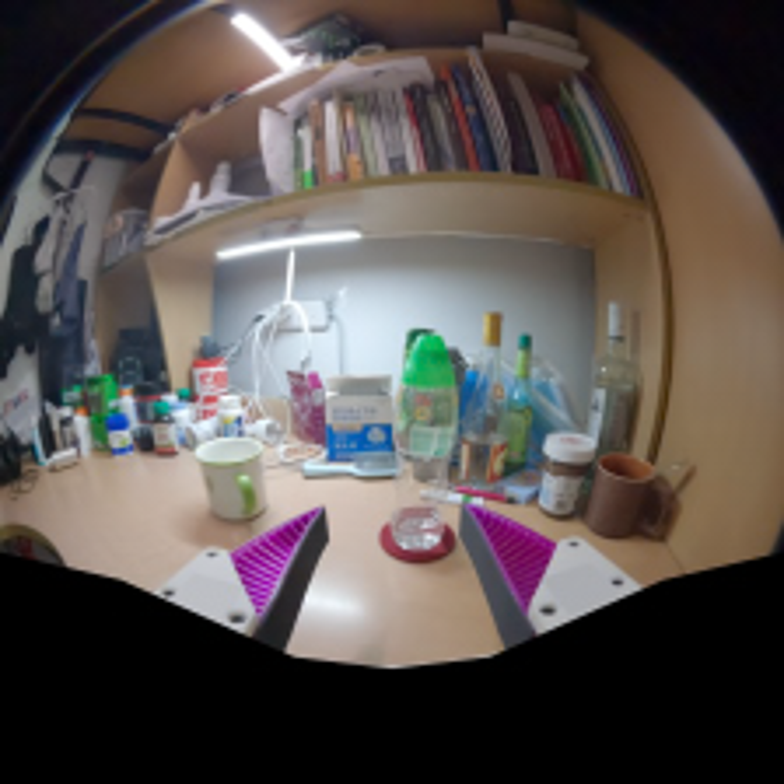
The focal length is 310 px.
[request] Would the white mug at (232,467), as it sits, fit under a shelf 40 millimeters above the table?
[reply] no
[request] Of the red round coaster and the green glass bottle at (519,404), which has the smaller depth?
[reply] the red round coaster
